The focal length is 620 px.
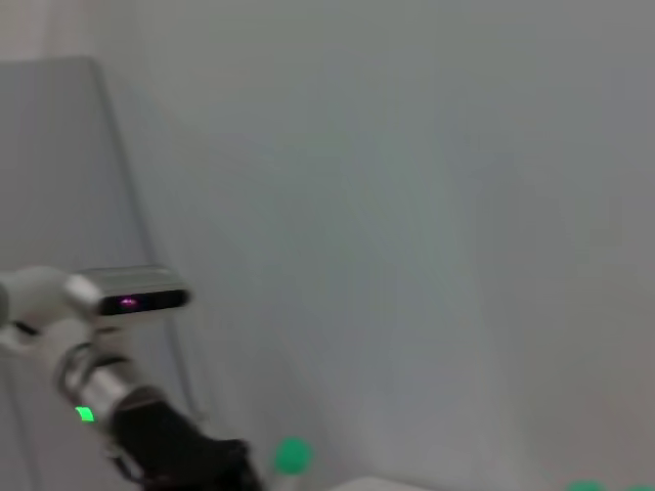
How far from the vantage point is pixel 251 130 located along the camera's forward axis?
966mm

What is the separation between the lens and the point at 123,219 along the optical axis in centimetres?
139.7

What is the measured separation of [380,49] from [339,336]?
0.398m

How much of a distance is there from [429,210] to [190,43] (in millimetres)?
587

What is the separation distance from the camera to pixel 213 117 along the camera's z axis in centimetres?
105.1

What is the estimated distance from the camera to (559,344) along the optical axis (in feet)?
1.993

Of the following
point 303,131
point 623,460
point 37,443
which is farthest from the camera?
point 37,443

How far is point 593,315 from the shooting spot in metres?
0.574

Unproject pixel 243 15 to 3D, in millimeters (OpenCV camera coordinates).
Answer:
(-135, -343, 925)

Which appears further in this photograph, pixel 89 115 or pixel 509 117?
pixel 89 115

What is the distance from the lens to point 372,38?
725 millimetres

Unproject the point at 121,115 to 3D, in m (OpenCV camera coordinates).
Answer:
(-0.466, -0.289, 1.365)

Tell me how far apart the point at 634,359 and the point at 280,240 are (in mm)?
549

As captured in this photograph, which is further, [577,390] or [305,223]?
[305,223]

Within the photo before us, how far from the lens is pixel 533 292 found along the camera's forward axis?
2.034ft

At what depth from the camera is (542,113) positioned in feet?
1.879

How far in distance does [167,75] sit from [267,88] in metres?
0.335

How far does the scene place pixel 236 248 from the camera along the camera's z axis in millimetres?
1072

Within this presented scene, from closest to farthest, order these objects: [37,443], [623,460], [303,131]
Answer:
[623,460] → [303,131] → [37,443]

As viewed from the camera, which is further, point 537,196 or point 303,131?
point 303,131

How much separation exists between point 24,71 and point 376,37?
101.9cm

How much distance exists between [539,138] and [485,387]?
283mm

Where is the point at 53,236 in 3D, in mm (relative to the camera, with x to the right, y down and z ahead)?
(-601, -22, 1338)
